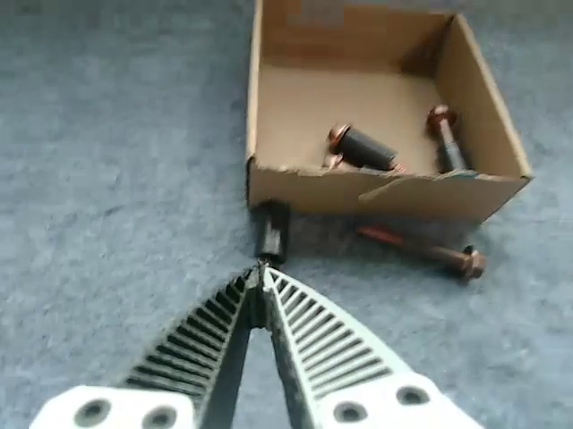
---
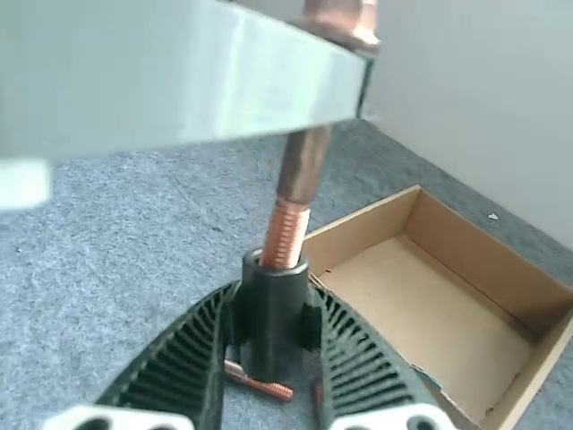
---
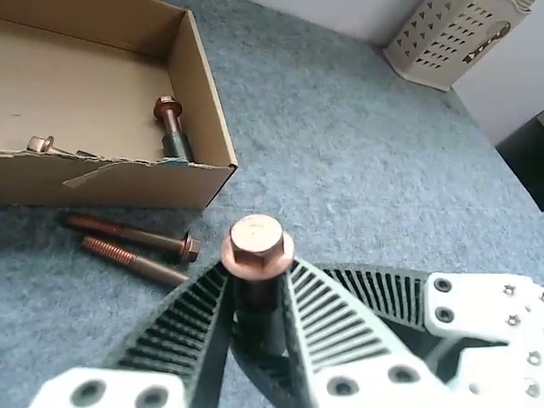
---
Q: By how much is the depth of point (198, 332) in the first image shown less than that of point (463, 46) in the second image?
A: 0.336 m
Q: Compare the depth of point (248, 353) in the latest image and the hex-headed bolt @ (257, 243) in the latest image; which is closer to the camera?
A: The hex-headed bolt @ (257, 243) in the latest image
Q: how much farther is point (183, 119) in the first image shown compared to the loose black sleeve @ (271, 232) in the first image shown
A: 0.060 m
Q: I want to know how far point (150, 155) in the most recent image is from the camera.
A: 0.266 m
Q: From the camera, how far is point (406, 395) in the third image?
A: 0.070 m
